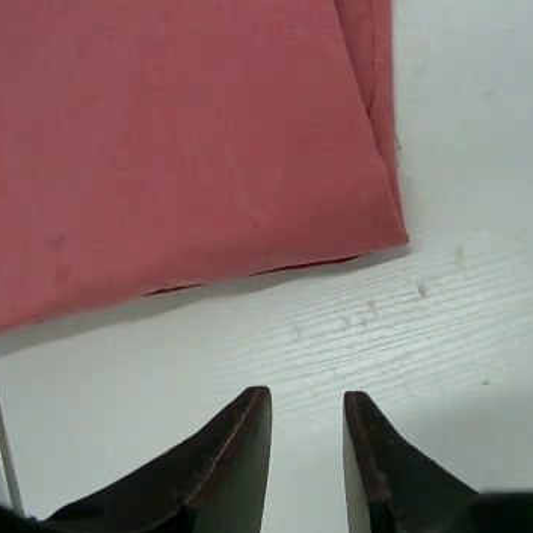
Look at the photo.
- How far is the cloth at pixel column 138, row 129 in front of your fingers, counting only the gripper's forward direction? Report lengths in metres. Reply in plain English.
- Counting only the direction the gripper points, the cloth at pixel column 138, row 129 is ahead of the jaw tips by 0.200 metres.
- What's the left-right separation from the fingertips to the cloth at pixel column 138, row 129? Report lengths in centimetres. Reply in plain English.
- The left/right displacement of the cloth at pixel column 138, row 129 relative to the tool tip is 9.6 centimetres to the left.
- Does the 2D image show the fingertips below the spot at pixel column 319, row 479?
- No.
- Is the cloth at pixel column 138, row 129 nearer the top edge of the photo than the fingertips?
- Yes.
